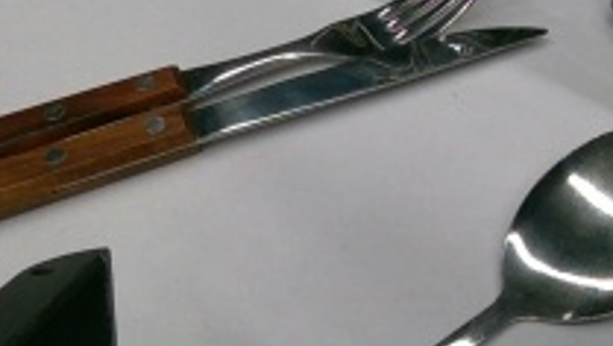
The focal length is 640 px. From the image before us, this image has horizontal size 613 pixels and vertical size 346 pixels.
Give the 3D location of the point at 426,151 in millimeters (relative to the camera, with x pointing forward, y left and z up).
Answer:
(170, -32, 6)

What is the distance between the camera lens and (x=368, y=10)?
0.212 metres

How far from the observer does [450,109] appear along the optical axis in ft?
0.586

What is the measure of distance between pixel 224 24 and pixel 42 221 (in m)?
0.089

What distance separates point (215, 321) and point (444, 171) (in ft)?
0.227

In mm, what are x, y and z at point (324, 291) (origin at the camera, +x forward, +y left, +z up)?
(144, -4, -27)

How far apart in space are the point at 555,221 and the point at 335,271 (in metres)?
0.050

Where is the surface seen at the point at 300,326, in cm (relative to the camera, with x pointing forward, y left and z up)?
(13.9, 0.1, -3.4)

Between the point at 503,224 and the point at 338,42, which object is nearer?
the point at 503,224

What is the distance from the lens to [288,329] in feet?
0.456

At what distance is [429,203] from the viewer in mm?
158

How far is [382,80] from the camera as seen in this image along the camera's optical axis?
0.183 m

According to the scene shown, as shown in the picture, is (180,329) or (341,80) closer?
(180,329)

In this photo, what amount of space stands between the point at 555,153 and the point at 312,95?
0.067 m

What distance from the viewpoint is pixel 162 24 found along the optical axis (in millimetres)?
220

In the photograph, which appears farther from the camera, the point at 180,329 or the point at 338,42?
the point at 338,42

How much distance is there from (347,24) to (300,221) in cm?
7.4

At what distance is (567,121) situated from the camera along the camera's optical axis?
17.1cm

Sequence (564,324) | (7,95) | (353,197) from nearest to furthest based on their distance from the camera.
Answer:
(564,324), (353,197), (7,95)

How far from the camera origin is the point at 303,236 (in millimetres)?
156

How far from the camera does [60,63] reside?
212 mm

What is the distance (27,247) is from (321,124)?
8.4cm

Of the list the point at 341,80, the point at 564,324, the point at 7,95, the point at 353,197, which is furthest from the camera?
the point at 7,95
